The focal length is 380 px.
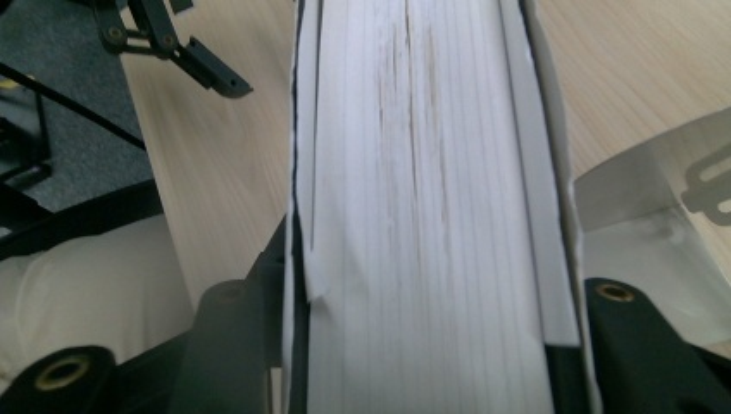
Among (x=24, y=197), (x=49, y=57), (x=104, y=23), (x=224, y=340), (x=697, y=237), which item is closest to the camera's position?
(x=224, y=340)

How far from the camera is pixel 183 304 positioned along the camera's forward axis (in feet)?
1.235

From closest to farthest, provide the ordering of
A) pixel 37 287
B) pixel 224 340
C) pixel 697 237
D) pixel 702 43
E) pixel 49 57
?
pixel 224 340 → pixel 697 237 → pixel 702 43 → pixel 37 287 → pixel 49 57

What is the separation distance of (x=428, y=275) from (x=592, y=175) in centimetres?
9.0

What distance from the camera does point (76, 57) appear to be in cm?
123.1

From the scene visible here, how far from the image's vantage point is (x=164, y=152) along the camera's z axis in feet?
1.018

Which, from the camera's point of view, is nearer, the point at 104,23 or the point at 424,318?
the point at 424,318

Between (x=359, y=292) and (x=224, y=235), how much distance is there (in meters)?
0.239

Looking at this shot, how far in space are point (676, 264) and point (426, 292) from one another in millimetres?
263

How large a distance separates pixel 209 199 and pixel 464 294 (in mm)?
267

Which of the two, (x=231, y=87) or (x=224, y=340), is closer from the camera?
(x=224, y=340)

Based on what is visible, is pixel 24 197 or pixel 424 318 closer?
pixel 424 318

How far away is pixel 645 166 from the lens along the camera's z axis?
0.135 meters

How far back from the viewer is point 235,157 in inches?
11.87

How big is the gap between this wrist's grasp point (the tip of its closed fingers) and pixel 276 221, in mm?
185

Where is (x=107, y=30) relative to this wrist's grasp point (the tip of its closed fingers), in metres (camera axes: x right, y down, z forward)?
(-0.133, -0.091, 0.067)

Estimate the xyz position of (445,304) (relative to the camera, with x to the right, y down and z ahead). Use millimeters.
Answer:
(14, 17, 65)

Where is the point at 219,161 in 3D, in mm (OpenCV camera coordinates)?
(-117, -36, 302)

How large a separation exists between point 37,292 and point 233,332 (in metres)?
0.418

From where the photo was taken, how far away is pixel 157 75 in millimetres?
337

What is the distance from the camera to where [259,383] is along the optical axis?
0.053 meters

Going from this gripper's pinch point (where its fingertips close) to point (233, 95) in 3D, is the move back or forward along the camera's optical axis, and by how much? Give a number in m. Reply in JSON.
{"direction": "forward", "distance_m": 0.101}

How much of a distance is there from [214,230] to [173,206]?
4.2 centimetres

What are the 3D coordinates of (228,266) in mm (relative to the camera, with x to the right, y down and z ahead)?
(-100, 44, 274)

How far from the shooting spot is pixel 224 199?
29.1 centimetres

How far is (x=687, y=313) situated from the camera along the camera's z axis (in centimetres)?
23.4

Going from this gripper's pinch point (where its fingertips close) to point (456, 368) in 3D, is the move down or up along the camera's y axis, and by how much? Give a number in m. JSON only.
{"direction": "down", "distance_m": 0.021}
